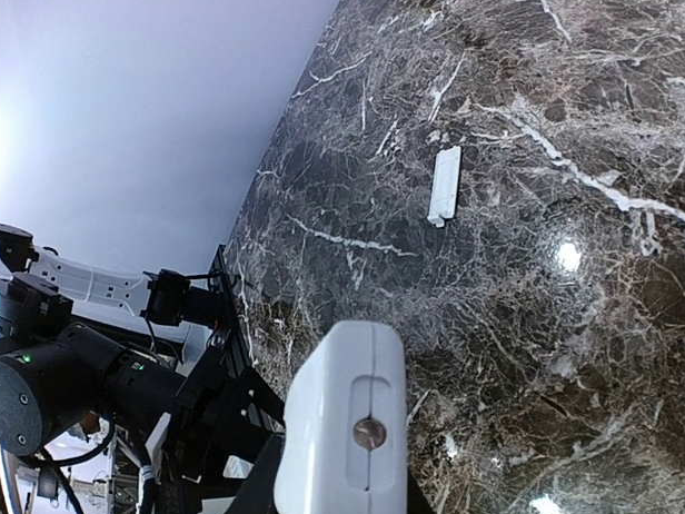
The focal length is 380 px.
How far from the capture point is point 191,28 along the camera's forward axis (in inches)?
23.86

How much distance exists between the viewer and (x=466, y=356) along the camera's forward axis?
0.207m

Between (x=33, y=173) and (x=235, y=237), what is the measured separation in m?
0.458

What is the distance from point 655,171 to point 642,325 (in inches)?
2.84

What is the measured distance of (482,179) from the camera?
0.772 ft

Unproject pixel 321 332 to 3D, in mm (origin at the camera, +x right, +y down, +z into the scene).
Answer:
(-19, 70, 350)

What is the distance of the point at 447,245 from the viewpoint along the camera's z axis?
9.74 inches

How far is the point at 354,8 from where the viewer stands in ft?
1.821

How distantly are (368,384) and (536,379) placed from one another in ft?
0.477

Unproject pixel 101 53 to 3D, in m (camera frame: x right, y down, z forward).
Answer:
(-0.457, -0.389, 0.556)

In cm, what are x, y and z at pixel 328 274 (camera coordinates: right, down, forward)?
(-1.3, 1.7, 36.9)

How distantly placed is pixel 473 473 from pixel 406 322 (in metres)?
0.191

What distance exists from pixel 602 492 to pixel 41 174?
0.905 meters

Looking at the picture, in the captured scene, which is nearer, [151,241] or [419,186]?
[419,186]

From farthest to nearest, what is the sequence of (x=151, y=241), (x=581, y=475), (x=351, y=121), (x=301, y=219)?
1. (x=151, y=241)
2. (x=301, y=219)
3. (x=351, y=121)
4. (x=581, y=475)

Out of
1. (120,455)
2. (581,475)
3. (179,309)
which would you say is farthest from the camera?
(120,455)

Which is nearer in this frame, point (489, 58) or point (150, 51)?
point (489, 58)

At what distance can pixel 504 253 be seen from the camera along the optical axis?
20.6 centimetres

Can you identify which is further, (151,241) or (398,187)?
(151,241)

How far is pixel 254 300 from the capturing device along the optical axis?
52.6 centimetres

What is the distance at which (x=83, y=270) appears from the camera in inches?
17.97

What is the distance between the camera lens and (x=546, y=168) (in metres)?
0.193

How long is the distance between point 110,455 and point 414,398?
4064 mm
